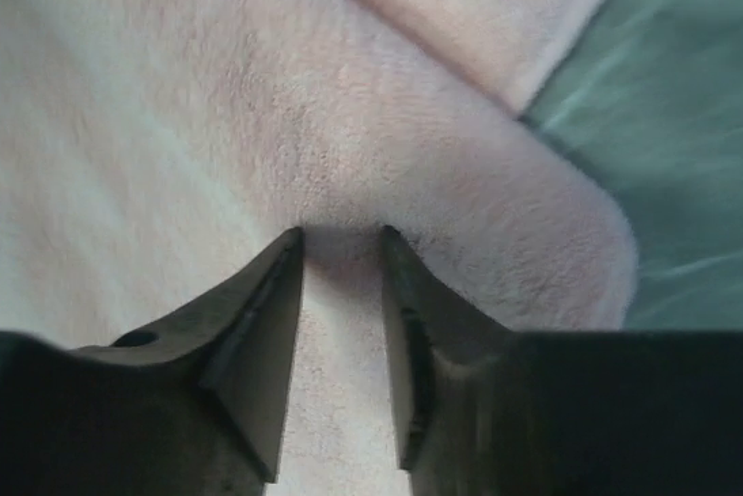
Operator: What lateral offset separates the pink towel at 188,57 from the gripper's fingertips?
Options: left: 4.5 cm | right: 4.5 cm
Robot: left: 4.5 cm
Operator: How far must the end effector move forward until its tips are level with the pink towel at 188,57?
Options: 4.4 cm | 9.5 cm | 2.0 cm | 0.9 cm
Robot: 4.4 cm
